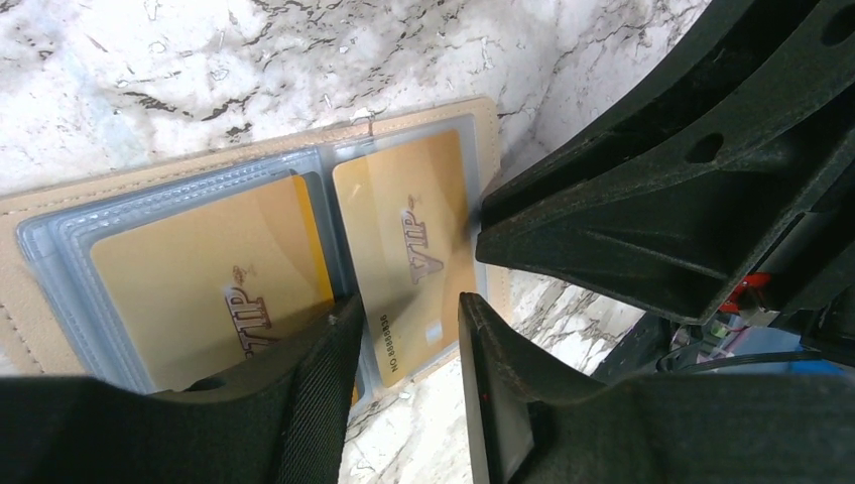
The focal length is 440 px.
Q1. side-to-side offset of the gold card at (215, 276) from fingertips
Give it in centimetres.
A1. Left: 5.1 cm.

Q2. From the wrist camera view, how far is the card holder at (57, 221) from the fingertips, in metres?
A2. Roughly 0.096 m.

